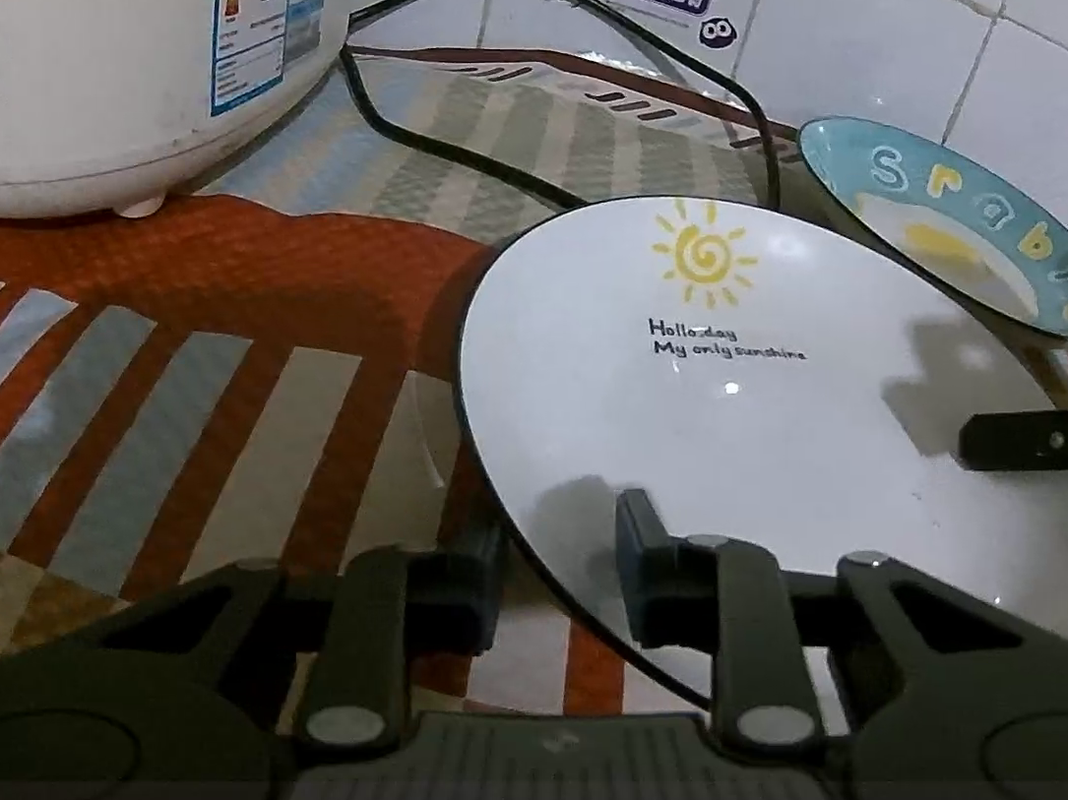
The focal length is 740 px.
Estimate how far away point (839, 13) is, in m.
0.385
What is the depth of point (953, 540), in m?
0.178
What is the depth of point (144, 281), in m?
0.212
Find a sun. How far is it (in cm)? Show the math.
Pixel: (708, 260)
Endpoints: (667, 217), (736, 287)
Size in pixels = sqrt((736 - 667)^2 + (287 - 217)^2) = 98 px
Real size: about 3.4 cm
Distance = focal length * real size / size in pixels = 740 * 3.4 / 98 = 25.7 cm
